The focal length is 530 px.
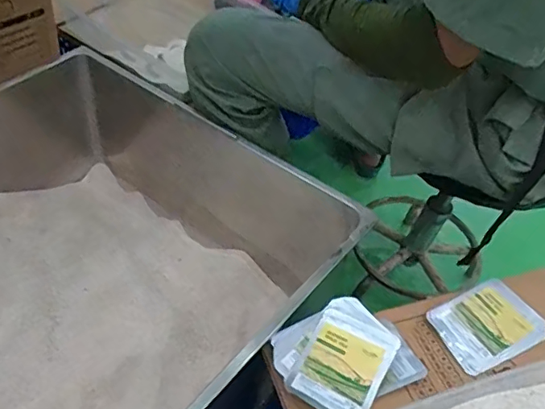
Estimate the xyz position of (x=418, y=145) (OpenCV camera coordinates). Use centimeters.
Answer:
(20.0, -8.1, 74.7)

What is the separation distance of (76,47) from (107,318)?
20.38 inches

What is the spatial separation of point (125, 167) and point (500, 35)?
2.706 feet

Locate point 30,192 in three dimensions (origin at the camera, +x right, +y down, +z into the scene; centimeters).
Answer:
(-49.6, -2.4, 105.2)

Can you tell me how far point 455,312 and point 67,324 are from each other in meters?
0.63

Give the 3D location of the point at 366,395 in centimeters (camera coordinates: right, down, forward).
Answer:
(10.2, 20.7, 57.6)

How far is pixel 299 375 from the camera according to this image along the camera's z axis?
1.891 ft

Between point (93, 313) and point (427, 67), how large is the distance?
0.67 meters

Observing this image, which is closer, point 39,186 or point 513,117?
point 513,117

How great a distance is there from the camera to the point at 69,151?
3.555ft

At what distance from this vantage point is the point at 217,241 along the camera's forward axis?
1071 millimetres

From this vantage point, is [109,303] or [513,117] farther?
[109,303]

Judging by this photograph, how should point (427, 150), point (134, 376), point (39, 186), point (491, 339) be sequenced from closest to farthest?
point (491, 339) < point (427, 150) < point (134, 376) < point (39, 186)

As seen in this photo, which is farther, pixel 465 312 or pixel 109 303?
pixel 109 303

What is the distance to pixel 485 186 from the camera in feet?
2.45

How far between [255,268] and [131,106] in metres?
0.43

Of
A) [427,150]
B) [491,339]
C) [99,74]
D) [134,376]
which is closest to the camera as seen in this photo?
[491,339]

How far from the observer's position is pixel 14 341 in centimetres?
83.5

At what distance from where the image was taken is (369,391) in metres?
0.58

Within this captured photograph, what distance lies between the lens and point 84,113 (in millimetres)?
1037

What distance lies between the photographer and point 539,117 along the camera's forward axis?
677 millimetres

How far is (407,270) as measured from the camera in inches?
46.75

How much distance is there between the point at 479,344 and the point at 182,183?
61.2 cm
